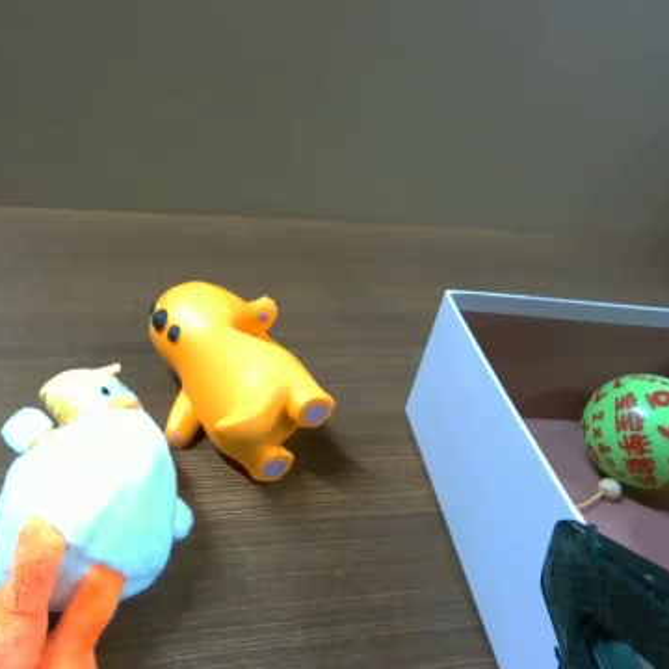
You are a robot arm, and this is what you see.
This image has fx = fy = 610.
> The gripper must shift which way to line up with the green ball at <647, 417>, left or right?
Right.
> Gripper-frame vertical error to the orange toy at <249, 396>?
Down 9.0 cm.
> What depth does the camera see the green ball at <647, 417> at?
Approx. 32.4 cm.
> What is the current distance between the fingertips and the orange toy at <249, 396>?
Approx. 21.1 cm.
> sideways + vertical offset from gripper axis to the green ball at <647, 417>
Right 21.1 cm, then down 11.0 cm.
